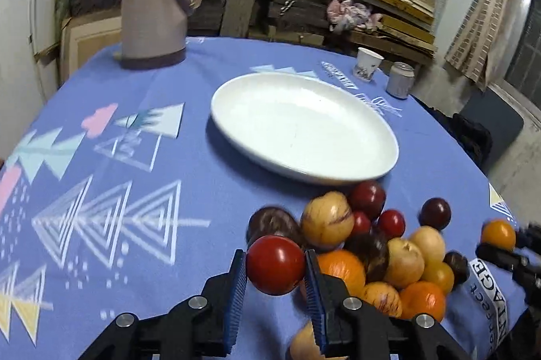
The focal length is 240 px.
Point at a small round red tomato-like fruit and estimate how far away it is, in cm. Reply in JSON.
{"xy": [275, 264], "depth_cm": 10.8}
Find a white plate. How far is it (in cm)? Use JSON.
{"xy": [299, 126], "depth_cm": 33.4}
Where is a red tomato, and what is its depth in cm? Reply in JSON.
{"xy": [361, 223], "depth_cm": 21.6}
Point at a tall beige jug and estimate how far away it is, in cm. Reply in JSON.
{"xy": [158, 2], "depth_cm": 32.3}
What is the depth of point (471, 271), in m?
0.23
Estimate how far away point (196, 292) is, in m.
0.17
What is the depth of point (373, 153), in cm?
32.2
